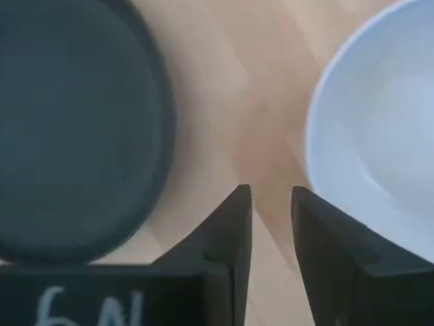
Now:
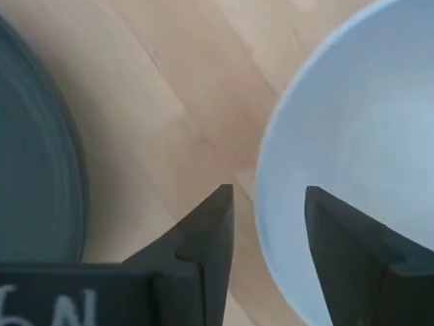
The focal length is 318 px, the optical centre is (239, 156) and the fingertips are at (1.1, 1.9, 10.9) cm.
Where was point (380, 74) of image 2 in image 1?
[404, 61]
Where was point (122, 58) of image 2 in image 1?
[207, 37]
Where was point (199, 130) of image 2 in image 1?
[261, 99]
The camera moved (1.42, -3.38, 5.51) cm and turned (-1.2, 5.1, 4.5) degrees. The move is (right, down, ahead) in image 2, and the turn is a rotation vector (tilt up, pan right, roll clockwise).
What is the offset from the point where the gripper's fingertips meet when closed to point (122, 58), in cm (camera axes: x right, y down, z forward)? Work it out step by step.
Same point in image 1: (207, 37)
Lens distortion: small
Without the rotation = (207, 37) rotated by (1.2, -5.1, -4.5) degrees = (168, 32)
Disparity in x = 168 − 122 = 46 px
Pixels from centre = 168 − 239 = -71 px
Depth = (focal length × move right − pixels from centre × move ahead) / disparity = (318 × 1.42 − (-71) × 5.51) / 46 = (451.56 − (-391.21)) / 46 = 842.77 / 46 = 18.3 cm
Right of the camera = (x − centre x) × depth / focal length = (122 − 239) × 18.3 / 318 = -6.7 cm
Down from the camera = (y − centre y) × depth / focal length = (58 − 156) × 18.3 / 318 = -5.6 cm
From the fingertips = (right, down, depth) − fingertips = (-6.7, -5.6, 18.3) − (1.1, 1.9, 10.9) = (-7.8, -7.5, 7.4) cm
Between the fingers? no
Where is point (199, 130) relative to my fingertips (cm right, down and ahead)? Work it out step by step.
Same point in image 1: (261, 99)
Lens distortion: small
Without the rotation = (261, 99) rotated by (1.2, -5.1, -4.5) degrees = (228, 92)
Disparity in y = 92 − 130 = -38 px
Pixels from centre = 92 − 156 = -64 px
Depth = (focal length × move down − pixels from centre × move ahead) / disparity = (318 × (-3.38) − (-64) × 5.51) / (-38) = (-1074.84 − (-352.64)) / (-38) = -722.2 / (-38) = 19.0 cm
Right of the camera = (x − centre x) × depth / focal length = (199 − 239) × 19.0 / 318 = -2.4 cm
Down from the camera = (y − centre y) × depth / focal length = (130 − 156) × 19.0 / 318 = -1.6 cm
From the fingertips = (right, down, depth) − fingertips = (-2.4, -1.6, 19.0) − (1.1, 1.9, 10.9) = (-3.5, -3.5, 8.1) cm
Between the fingers? no
